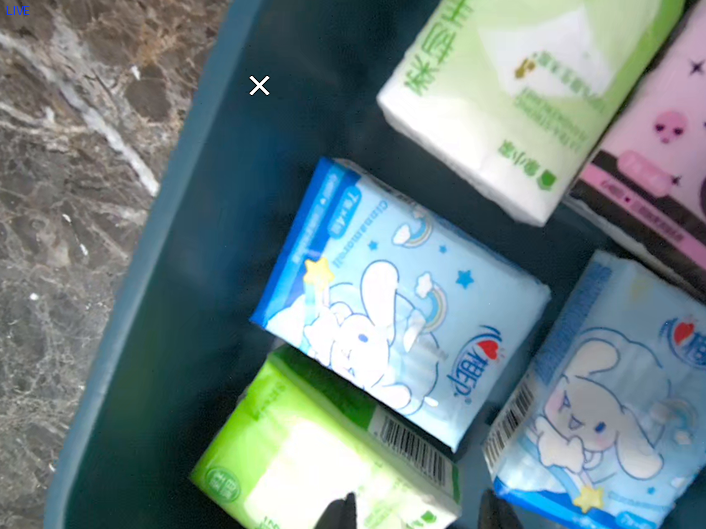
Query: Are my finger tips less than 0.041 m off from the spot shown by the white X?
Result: no
